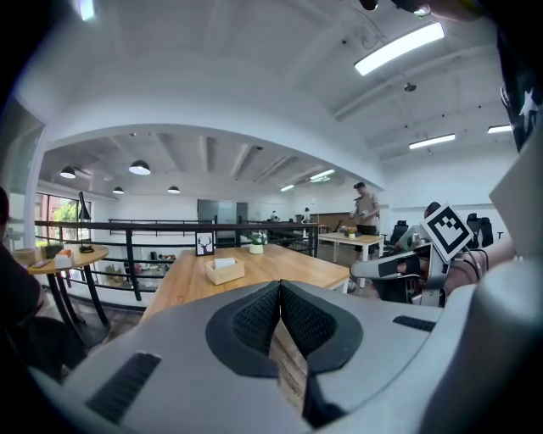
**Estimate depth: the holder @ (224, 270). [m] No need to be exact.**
0.55 meters.

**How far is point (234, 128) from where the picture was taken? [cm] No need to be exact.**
143 centimeters.

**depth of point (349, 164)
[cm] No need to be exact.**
256 centimeters.

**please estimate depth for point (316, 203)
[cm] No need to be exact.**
600 centimeters.

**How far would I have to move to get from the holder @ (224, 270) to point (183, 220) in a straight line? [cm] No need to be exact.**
616 centimeters.

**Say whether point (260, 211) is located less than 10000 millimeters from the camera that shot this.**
Yes.

